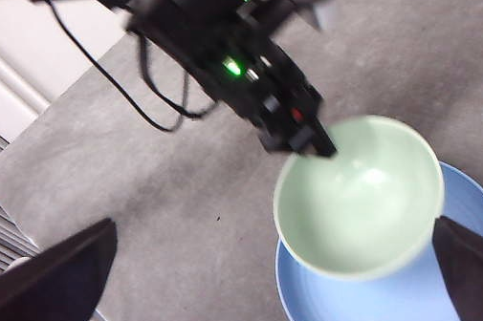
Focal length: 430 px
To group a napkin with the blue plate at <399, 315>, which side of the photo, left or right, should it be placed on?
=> right
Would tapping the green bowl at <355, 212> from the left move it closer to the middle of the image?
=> no
